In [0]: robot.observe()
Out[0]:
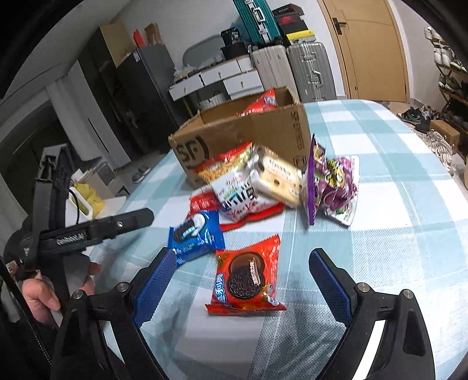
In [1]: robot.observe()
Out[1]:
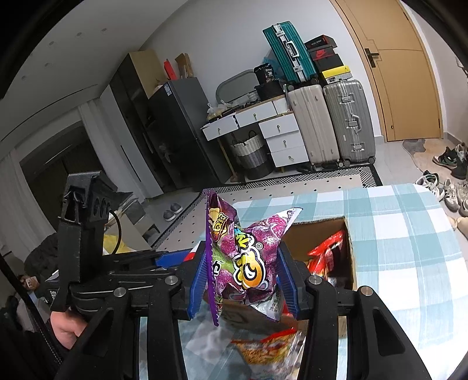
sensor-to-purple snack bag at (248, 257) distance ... 4 inches.
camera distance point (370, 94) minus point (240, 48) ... -7 inches.
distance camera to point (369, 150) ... 47 inches.
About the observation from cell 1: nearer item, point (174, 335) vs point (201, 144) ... Point (174, 335).
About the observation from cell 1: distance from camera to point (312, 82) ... 45 inches.
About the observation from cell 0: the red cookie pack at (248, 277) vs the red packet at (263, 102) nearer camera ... The red cookie pack.
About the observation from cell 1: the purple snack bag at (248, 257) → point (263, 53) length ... 79 inches.
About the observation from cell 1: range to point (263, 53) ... 53 inches.
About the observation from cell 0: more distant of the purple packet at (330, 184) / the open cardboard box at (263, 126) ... The open cardboard box.
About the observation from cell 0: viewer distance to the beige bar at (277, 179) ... 8 inches.
